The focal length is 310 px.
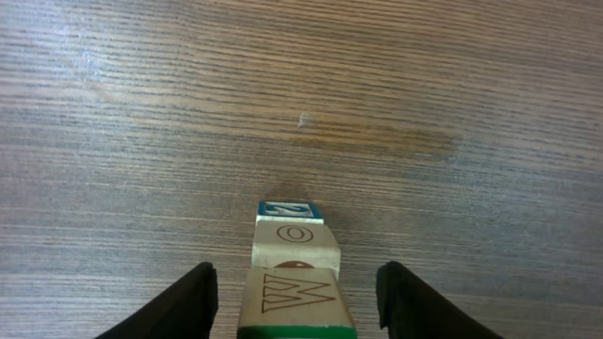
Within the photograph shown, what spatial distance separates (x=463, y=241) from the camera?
17.3 centimetres

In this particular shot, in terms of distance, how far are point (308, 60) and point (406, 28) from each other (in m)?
0.053

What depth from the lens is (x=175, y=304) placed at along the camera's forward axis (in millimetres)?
67

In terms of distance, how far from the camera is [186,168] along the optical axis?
0.506 ft

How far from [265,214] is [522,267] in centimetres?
15.8

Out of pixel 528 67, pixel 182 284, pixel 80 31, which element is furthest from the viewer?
pixel 528 67

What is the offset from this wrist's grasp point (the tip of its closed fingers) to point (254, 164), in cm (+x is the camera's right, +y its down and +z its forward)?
(-2.3, -3.7, 6.2)

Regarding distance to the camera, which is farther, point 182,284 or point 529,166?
point 529,166

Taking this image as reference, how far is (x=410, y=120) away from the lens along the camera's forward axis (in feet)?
0.527

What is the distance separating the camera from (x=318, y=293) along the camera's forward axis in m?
0.087

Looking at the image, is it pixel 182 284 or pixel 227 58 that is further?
pixel 227 58

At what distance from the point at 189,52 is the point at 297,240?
0.105 meters

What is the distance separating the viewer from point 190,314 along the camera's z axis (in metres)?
0.075

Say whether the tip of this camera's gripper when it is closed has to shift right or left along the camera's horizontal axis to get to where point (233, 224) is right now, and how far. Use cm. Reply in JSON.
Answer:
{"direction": "left", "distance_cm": 3.5}

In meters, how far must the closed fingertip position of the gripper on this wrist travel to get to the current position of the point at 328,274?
0.010

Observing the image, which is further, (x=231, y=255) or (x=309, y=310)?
(x=231, y=255)

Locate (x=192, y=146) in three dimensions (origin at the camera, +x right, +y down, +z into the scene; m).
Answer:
(-0.055, -0.012, 0.153)

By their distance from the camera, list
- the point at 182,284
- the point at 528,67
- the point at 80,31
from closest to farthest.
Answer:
the point at 182,284 < the point at 80,31 < the point at 528,67

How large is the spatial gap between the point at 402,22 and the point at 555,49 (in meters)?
0.086

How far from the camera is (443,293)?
17.6 cm

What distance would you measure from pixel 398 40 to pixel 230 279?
15.2 centimetres

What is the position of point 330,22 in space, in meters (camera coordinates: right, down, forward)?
(0.014, -0.073, 0.151)

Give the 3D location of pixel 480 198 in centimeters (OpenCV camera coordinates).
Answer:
(9.9, 1.6, 17.0)

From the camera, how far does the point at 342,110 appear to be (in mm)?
157

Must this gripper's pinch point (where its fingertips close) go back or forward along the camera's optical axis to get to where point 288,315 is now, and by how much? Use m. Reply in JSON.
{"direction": "back", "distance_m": 0.019}

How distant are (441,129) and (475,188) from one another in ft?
0.129

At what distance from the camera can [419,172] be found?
0.542 feet
